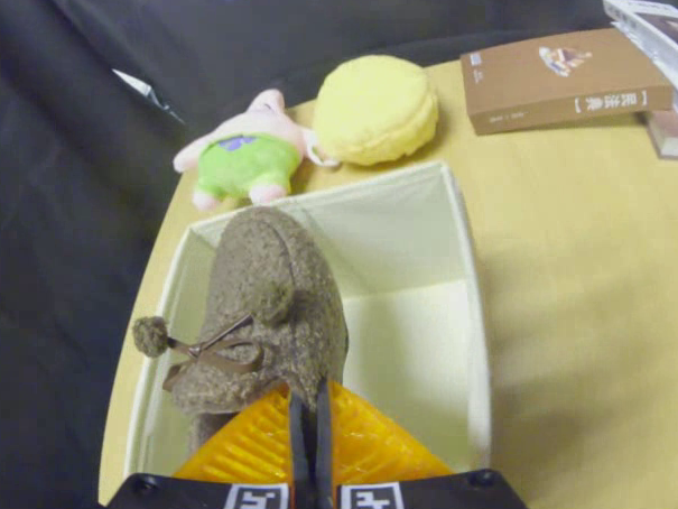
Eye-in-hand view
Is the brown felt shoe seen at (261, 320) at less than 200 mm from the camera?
yep
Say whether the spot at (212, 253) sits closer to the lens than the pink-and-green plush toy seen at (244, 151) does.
yep
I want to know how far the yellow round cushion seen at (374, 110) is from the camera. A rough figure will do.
I'd estimate 372 mm.
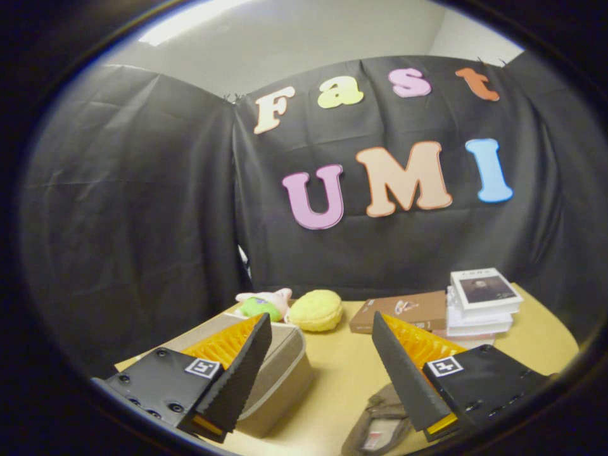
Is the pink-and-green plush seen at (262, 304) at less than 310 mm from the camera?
nope
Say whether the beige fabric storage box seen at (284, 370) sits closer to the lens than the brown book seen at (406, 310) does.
yep
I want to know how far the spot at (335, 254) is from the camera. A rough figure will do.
I'd estimate 933 mm.
